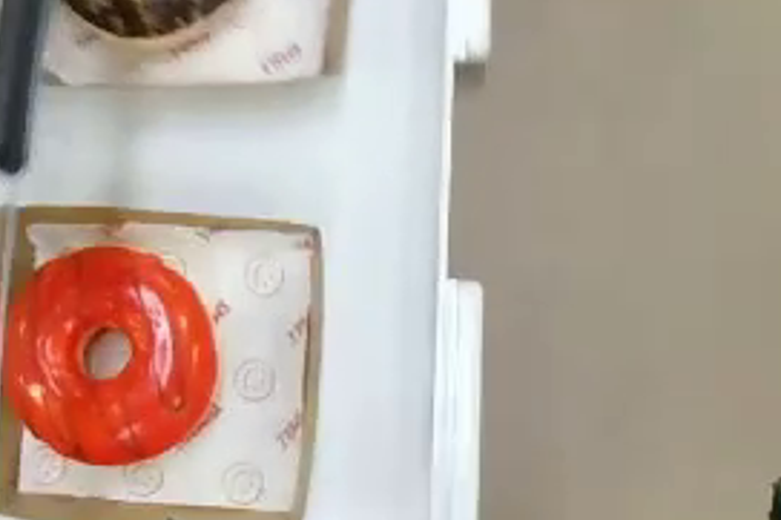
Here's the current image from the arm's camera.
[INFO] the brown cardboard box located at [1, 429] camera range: 41.3 centimetres
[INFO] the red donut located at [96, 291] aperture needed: 8.7 centimetres
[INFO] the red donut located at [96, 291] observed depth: 40.6 centimetres
